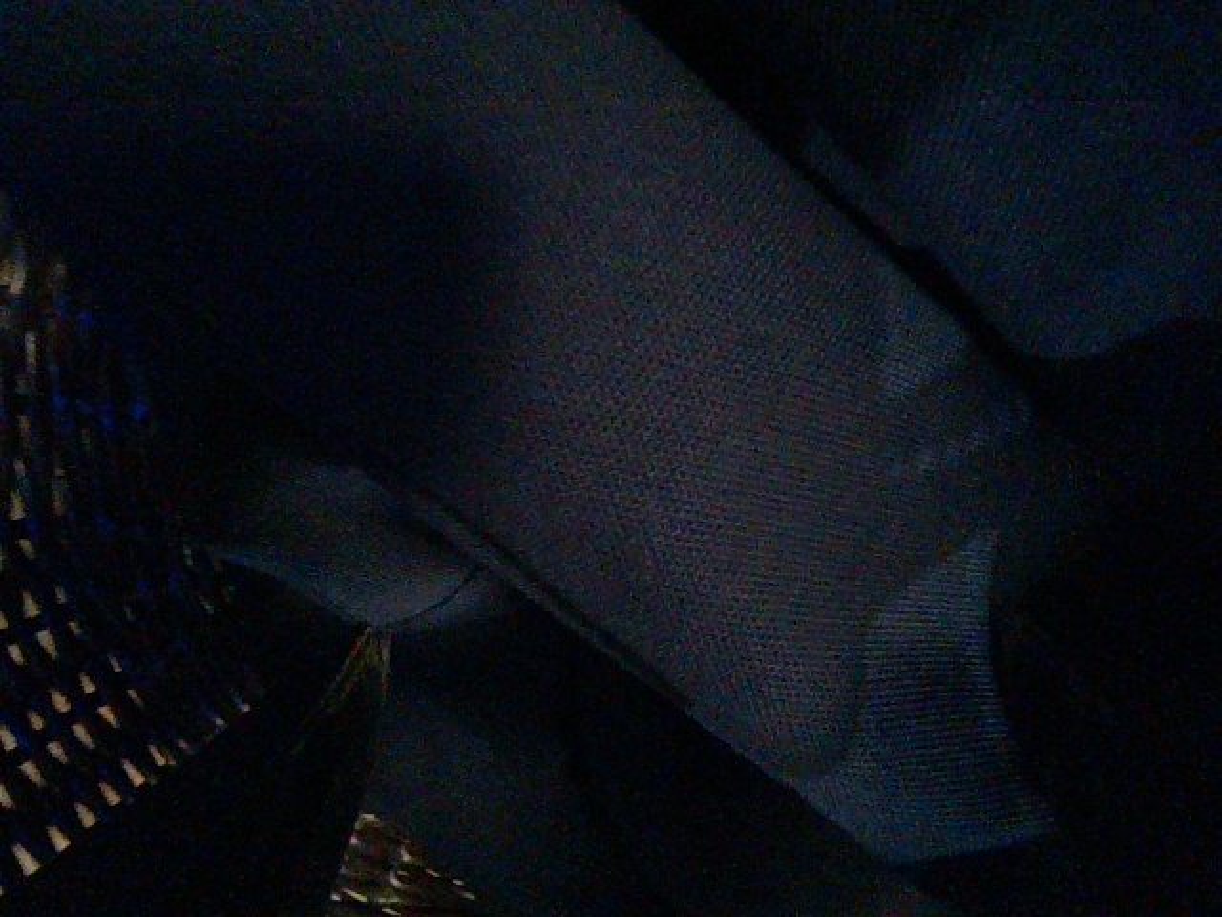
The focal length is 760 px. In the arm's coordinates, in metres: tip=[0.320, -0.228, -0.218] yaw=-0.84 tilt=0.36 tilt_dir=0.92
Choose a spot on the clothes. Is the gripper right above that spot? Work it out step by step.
Clothes: pixel (724, 478)
Spot straight below the gripper: (671, 638)
Error right in the picture ≈ 0.004 m
Error up in the picture ≈ 0.026 m
Picture right, in the arm's axes = (cos(yaw), sin(yaw)) = (cos(-0.84), sin(-0.84)) = (0.667, -0.745)
Picture up, in the arm's axes = (-sin(yaw), cos(yaw)) = (0.745, 0.667)
Move = error right × picture right + error up × picture up = 0.004 × (0.667, -0.745) + 0.026 × (0.745, 0.667) = (0.022, 0.014) m
Goal = tip + move = (0.320, -0.228) + (0.022, 0.014) = (0.342, -0.214) m
Distance to move = √(0.022² + 0.014²) = 0.026 m
Lined up (within 0.02 m)? 0.026 ≥ 0.02, so no
